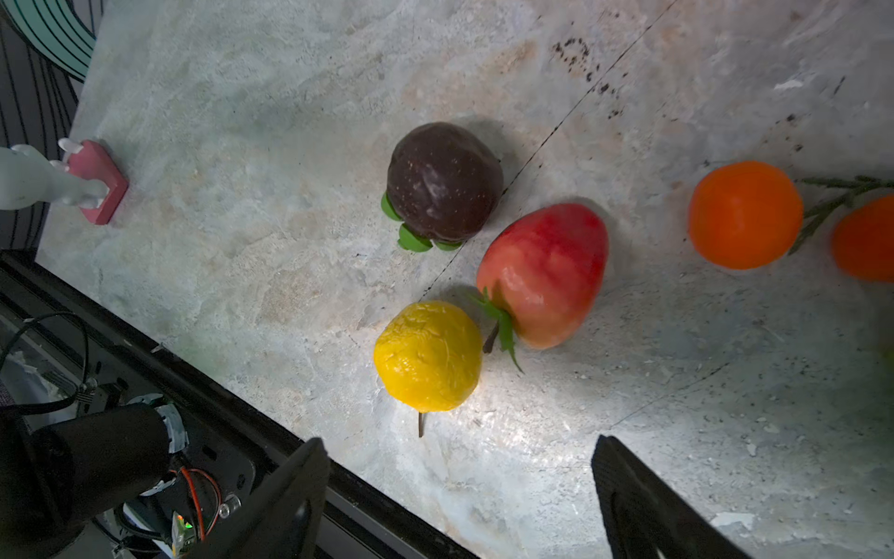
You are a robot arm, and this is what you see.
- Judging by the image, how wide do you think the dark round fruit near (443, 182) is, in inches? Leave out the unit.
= 2
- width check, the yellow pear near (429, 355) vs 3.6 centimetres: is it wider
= yes
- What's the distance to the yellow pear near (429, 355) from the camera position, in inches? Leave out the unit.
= 6
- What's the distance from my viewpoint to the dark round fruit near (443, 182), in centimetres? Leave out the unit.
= 14
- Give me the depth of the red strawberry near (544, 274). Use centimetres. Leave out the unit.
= 14
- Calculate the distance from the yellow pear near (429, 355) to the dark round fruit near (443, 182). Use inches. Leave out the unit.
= 3
